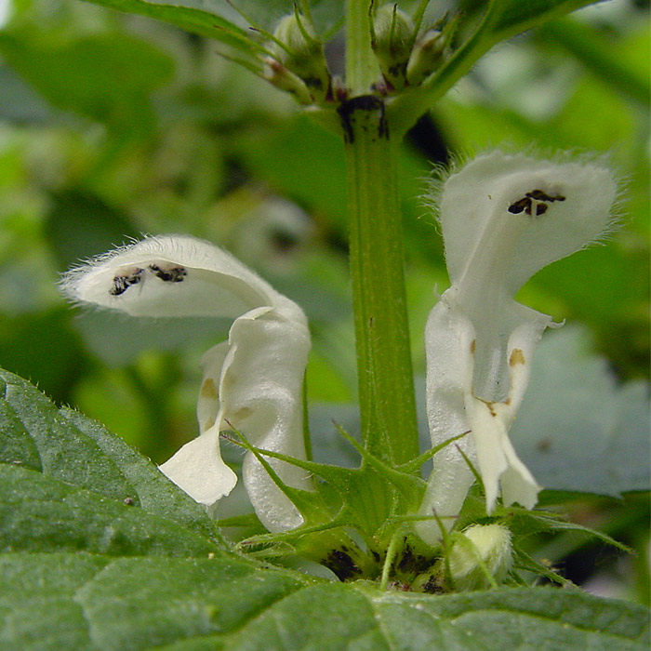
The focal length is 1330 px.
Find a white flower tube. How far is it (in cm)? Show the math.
Pixel: (488, 316)
Edge pixels: (432, 542), (530, 157)
Apparent size = sqrt((530 - 432)^2 + (542 - 157)^2) = 397 px
Actual size: about 2.3 cm
Depth = focal length * actual size / apparent size = 1330 * 2.3 / 397 = 7.7 cm
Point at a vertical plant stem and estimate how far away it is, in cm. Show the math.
Pixel: (378, 285)
Edge pixels: (365, 95), (392, 463)
Apparent size = sqrt((392 - 365)^2 + (463 - 95)^2) = 369 px
Actual size: about 2.2 cm
Depth = focal length * actual size / apparent size = 1330 * 2.2 / 369 = 7.9 cm
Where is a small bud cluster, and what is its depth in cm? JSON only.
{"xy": [471, 562], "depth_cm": 7.0}
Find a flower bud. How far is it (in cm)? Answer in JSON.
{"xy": [302, 54], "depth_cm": 8.0}
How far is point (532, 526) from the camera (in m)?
0.074
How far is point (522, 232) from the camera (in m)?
0.081
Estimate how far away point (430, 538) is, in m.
0.073
